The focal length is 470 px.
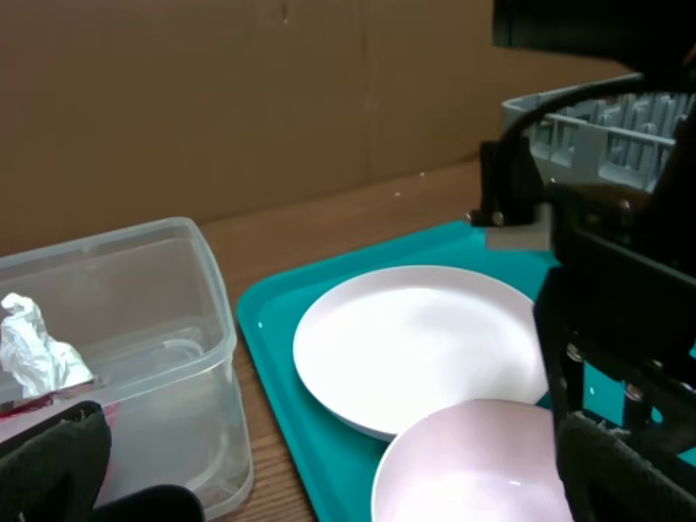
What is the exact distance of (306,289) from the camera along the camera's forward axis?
1.451 feet

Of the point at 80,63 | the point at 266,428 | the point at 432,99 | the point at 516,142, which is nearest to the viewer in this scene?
the point at 516,142

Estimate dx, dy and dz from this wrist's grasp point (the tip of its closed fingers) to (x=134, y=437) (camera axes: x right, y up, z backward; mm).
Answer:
(-95, -47, -118)

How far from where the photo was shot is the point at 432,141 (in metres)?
0.679

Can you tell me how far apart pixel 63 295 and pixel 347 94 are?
0.410 metres

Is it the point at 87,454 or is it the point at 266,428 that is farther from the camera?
the point at 266,428

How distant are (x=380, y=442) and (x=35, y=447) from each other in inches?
9.58

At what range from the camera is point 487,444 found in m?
0.243

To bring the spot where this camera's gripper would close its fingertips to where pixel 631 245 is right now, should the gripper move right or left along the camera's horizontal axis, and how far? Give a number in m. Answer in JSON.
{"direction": "right", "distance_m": 0.100}

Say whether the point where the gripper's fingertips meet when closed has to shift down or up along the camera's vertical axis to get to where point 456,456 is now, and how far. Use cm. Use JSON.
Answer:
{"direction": "down", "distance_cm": 6.6}

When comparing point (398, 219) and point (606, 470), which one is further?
point (398, 219)

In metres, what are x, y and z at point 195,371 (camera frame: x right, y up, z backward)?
(-0.069, -0.050, -0.211)

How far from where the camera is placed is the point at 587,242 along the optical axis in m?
0.157

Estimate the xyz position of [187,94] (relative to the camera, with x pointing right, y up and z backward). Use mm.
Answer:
(-182, 189, -530)

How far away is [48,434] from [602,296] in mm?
156

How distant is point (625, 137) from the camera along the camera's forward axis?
457mm

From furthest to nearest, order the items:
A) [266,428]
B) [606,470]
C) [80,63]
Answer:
[80,63] → [266,428] → [606,470]

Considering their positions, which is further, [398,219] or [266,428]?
[398,219]

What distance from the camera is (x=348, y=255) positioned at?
461 mm

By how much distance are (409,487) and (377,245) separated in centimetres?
27.5

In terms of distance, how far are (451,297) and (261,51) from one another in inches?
14.13

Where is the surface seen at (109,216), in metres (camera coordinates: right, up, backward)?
(-0.288, 0.054, -0.559)

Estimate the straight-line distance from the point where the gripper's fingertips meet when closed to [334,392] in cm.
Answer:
22.9

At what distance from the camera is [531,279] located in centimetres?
42.7

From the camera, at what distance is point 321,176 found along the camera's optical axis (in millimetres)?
637

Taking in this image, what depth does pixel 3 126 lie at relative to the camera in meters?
0.479

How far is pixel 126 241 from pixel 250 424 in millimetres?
160
